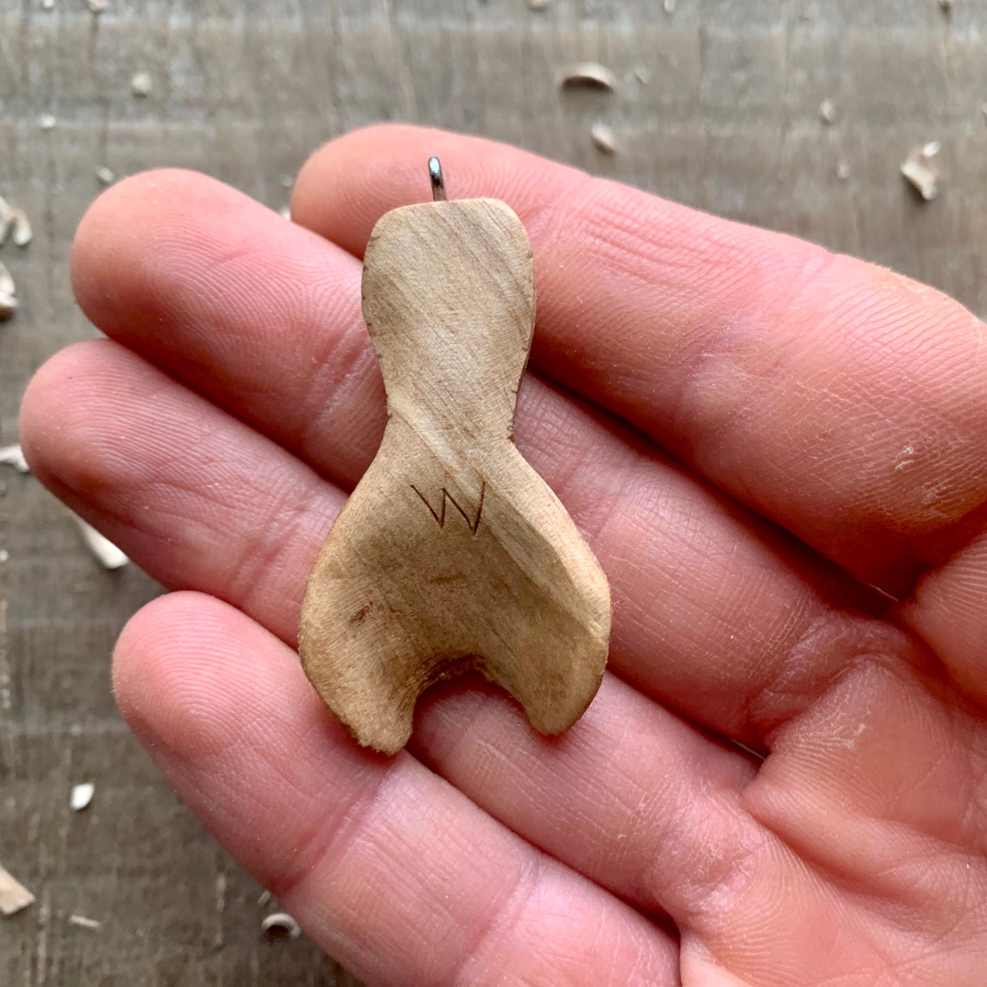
farther of the wood shaving at pixel [923, 170] and the wooden pendant at pixel [452, 498] ... the wood shaving
the wood shaving at pixel [923, 170] / the wooden pendant at pixel [452, 498] distance ... 7 centimetres
